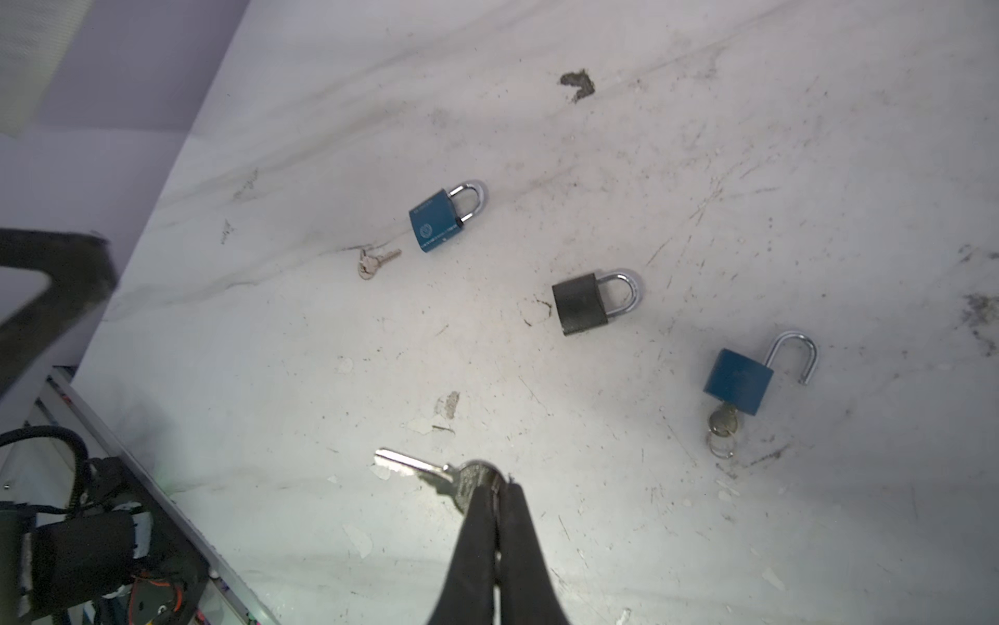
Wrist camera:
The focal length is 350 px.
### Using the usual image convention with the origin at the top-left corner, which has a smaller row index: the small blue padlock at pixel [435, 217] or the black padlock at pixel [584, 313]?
the small blue padlock

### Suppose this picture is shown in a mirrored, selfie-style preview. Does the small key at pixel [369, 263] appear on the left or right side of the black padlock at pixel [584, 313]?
right

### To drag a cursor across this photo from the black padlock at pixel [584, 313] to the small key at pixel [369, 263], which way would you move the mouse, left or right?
left

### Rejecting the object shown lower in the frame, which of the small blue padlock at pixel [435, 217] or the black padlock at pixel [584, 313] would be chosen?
the small blue padlock

